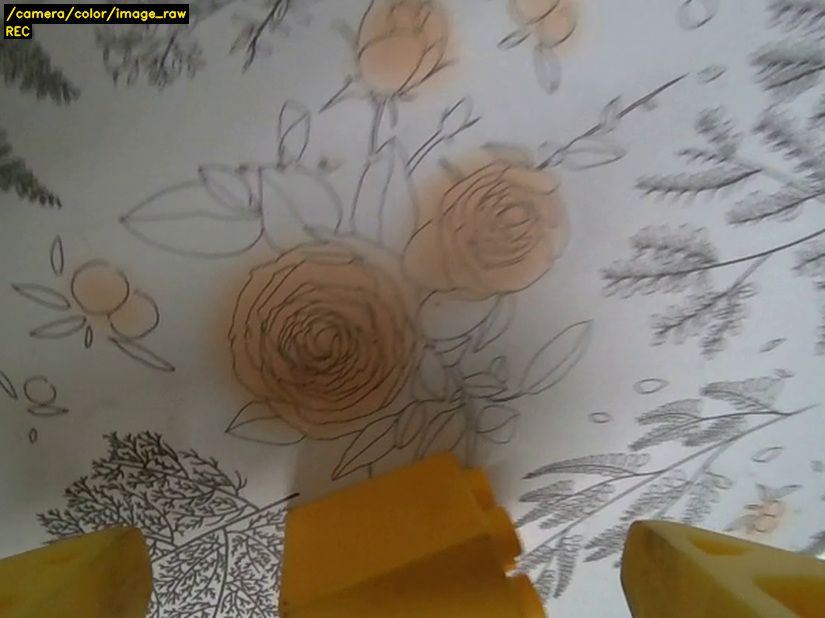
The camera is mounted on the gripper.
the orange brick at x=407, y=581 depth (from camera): 10cm
